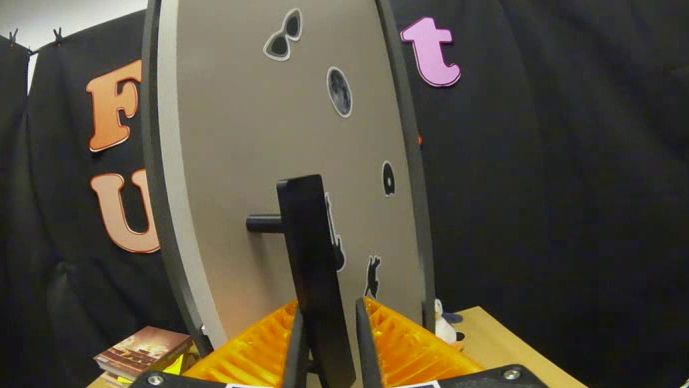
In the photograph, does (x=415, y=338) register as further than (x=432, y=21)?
No

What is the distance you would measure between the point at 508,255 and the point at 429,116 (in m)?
0.585

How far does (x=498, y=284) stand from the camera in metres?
0.995

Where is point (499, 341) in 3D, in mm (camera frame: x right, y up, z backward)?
(394, -442, -693)

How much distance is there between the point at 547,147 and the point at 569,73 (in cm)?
29.1

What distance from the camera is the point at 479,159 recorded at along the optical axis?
94.4cm

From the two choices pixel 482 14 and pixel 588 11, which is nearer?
pixel 588 11

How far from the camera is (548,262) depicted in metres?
0.985

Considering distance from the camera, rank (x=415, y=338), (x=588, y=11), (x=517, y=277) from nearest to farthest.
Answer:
1. (x=415, y=338)
2. (x=588, y=11)
3. (x=517, y=277)

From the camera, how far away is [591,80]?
69.2 cm

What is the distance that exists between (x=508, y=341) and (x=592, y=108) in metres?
0.769

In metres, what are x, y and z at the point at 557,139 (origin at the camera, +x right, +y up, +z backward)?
(0.689, 0.183, -0.883)

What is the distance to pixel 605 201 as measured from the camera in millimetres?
739

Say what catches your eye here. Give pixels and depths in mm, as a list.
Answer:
- book (143, 352): 599 mm

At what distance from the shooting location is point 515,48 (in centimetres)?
90.2

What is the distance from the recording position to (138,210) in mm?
786

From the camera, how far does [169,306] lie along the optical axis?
0.829 meters

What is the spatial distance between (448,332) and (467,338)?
0.107 meters
